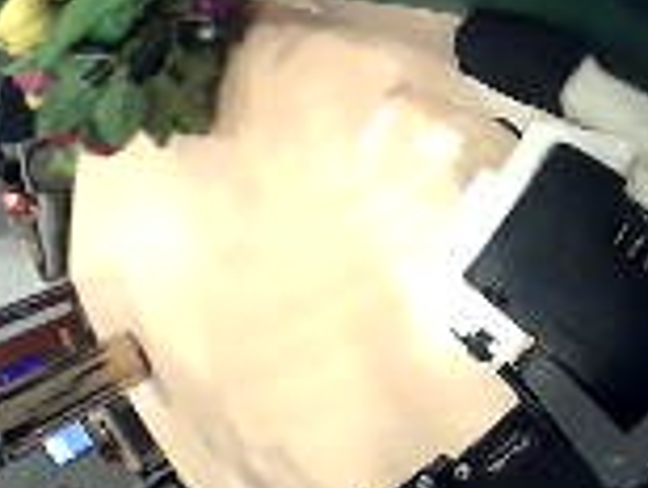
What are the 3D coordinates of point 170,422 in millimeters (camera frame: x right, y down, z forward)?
(-293, 331, 518)

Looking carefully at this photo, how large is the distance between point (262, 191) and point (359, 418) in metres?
0.182

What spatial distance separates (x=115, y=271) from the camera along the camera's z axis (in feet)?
1.515

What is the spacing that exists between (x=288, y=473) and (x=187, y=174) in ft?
1.084

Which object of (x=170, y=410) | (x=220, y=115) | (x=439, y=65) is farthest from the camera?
(x=170, y=410)

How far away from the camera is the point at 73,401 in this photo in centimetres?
35.9

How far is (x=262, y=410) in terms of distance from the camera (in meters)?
0.298

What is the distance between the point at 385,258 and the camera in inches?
7.04

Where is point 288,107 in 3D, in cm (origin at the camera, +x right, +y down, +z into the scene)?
(-2.2, -8.5, 19.3)

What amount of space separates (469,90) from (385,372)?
170 millimetres

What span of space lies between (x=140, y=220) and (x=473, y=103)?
0.365m

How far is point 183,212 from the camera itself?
0.959ft

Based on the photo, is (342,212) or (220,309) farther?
(220,309)

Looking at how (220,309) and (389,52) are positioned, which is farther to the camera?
(220,309)

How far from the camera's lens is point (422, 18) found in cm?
13.5

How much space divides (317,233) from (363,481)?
0.725ft

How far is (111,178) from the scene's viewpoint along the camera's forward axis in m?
0.391

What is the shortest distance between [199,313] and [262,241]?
142 mm

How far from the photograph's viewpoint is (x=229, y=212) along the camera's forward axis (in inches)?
9.86

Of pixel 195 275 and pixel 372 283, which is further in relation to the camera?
pixel 195 275

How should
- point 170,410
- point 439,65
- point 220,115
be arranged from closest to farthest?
point 439,65 < point 220,115 < point 170,410

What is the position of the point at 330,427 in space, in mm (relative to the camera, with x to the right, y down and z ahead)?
(5, 152, 244)

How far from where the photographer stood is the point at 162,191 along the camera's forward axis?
0.309 m
